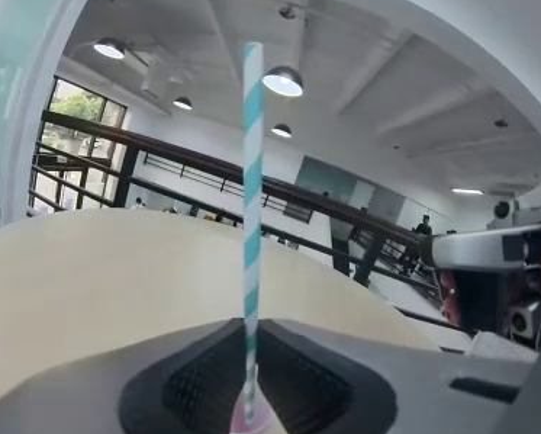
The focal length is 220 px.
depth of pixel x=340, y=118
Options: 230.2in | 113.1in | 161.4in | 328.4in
230.2in
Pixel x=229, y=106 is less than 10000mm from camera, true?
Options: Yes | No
Yes
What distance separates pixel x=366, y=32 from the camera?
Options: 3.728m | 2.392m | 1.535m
2.392m
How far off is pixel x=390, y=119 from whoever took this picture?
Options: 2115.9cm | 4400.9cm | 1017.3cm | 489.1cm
489.1cm
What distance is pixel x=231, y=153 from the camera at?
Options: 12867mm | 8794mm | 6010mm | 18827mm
6010mm
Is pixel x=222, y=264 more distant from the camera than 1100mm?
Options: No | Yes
No
